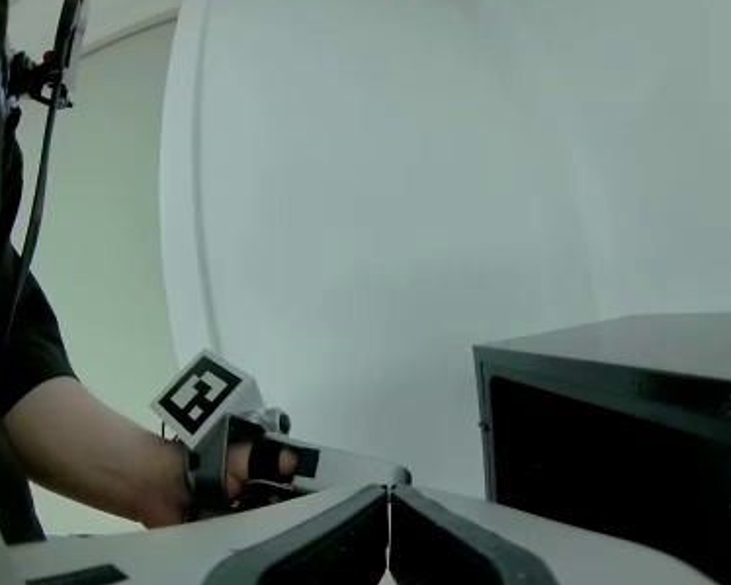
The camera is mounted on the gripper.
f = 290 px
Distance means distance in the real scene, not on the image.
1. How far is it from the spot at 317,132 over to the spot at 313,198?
18.2 cm
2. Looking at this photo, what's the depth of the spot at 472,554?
5.0 cm
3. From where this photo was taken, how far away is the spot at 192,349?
63.0 cm
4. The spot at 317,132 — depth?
71.6 cm
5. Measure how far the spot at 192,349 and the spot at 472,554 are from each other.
72.3 cm
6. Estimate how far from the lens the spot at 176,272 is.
65.2 cm
